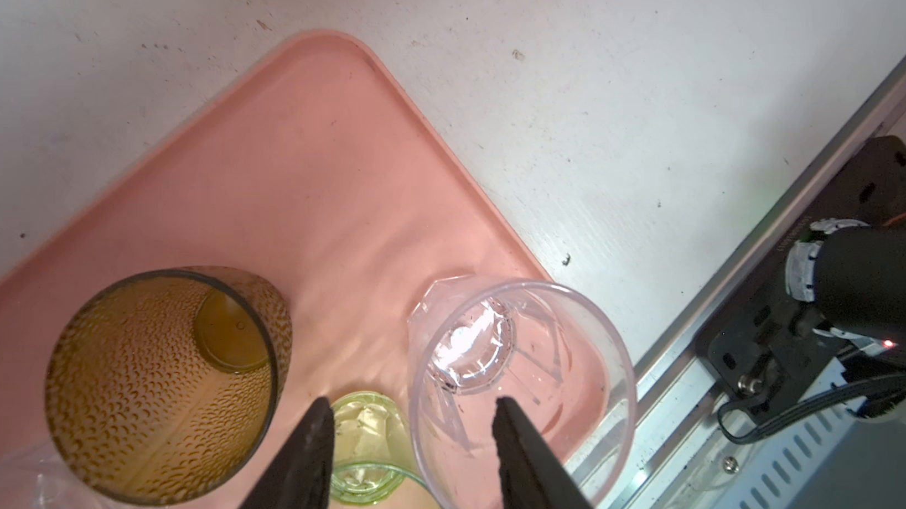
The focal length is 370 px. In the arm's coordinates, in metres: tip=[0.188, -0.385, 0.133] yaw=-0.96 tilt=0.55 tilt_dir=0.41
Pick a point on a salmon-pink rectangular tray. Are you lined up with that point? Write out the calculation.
Salmon-pink rectangular tray: pixel (309, 185)
Going straight down, the gripper lands at: (383, 323)
Offset right in the picture ≈ -0.042 m
Offset up in the picture ≈ 0.072 m
Picture right, in the arm's axes = (cos(yaw), sin(yaw)) = (cos(-0.96), sin(-0.96)) = (0.574, -0.819)
Picture up, in the arm's axes = (-sin(yaw), cos(yaw)) = (0.819, 0.574)
Move = offset right × picture right + offset up × picture up = -0.042 × (0.574, -0.819) + 0.072 × (0.819, 0.574) = (0.035, 0.076) m
Goal = tip + move = (0.188, -0.385) + (0.035, 0.076) = (0.223, -0.309) m
Length of the move = √(0.035² + 0.076²) = 0.084 m
Lined up (within 0.02 m)? 0.084 ≥ 0.02, so no
